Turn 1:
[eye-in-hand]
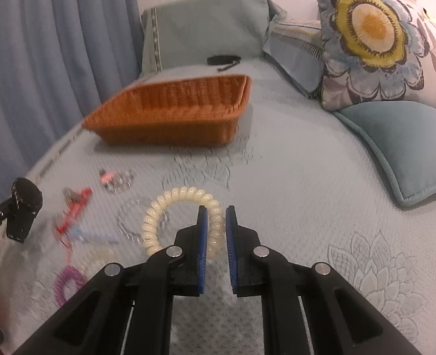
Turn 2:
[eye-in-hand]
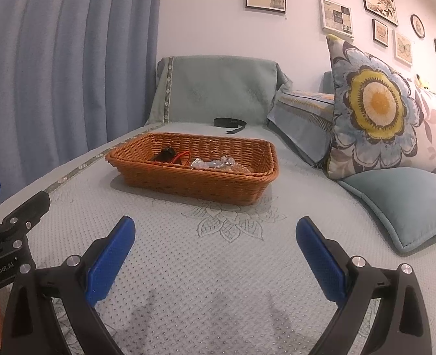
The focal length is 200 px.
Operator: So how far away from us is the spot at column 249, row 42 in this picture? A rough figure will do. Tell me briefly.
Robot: About 1.16 metres from the camera.
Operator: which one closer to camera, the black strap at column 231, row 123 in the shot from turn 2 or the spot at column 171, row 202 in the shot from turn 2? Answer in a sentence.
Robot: The spot at column 171, row 202 in the shot from turn 2 is the nearer one.
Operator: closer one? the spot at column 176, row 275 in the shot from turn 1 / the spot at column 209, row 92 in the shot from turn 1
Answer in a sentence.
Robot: Pretty sure it's the spot at column 176, row 275 in the shot from turn 1.
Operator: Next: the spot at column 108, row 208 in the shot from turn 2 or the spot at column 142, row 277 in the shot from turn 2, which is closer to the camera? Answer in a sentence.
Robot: The spot at column 142, row 277 in the shot from turn 2 is closer to the camera.
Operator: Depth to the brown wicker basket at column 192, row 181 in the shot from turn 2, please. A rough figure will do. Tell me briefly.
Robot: Estimated at 0.29 metres.
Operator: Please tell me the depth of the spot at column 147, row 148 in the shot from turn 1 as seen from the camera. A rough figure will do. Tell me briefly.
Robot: About 0.31 metres.
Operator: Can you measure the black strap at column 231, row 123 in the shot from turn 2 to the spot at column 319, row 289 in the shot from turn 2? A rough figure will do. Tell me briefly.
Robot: Roughly 1.00 metres.
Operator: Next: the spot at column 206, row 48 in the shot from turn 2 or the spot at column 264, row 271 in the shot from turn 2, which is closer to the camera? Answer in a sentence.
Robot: The spot at column 264, row 271 in the shot from turn 2 is closer to the camera.
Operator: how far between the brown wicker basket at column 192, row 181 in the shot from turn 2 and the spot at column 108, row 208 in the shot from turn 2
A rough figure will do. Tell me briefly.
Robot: About 0.14 metres.
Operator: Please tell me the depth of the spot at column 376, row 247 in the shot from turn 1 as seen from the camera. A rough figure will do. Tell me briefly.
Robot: Maybe 0.15 metres.
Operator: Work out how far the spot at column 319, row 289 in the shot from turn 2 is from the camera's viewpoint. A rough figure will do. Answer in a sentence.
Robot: Its depth is about 0.16 metres.
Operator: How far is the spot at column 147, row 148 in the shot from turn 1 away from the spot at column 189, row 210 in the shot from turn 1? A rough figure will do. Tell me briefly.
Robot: 0.16 metres or so.
